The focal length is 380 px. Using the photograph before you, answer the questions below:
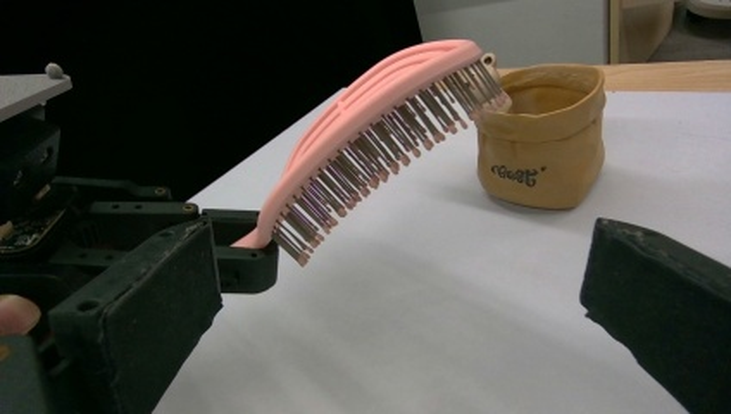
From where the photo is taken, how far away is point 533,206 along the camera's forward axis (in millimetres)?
258

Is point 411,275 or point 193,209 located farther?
point 411,275

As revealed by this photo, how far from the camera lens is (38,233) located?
5.96 inches

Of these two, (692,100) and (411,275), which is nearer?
(411,275)

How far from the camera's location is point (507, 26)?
1381mm

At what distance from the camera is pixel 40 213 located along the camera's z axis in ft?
0.53

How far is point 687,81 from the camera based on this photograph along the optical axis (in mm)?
342

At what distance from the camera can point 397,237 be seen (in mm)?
296

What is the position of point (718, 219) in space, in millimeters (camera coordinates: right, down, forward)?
(198, 7, 208)

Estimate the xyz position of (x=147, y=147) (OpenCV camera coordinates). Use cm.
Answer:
(-64.6, -18.1, 111.0)

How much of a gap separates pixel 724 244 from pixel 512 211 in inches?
4.44

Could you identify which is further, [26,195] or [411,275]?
[411,275]

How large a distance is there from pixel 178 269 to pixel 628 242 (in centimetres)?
9.3

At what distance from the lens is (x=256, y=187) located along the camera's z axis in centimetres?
45.9

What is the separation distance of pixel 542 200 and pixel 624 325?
0.599 ft

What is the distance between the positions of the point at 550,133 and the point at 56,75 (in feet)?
0.81

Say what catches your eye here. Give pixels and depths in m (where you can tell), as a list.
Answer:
- brush (371,111)
- bristles (380,159)
- small tan pouch (542,137): 0.221 m

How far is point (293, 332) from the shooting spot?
26.0cm
